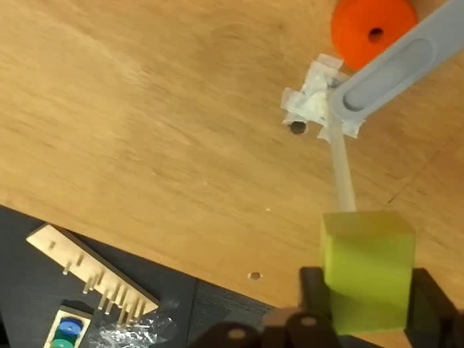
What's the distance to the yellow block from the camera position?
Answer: 15 centimeters
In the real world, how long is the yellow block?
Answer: 4 centimeters
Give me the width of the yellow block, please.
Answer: 3 centimeters
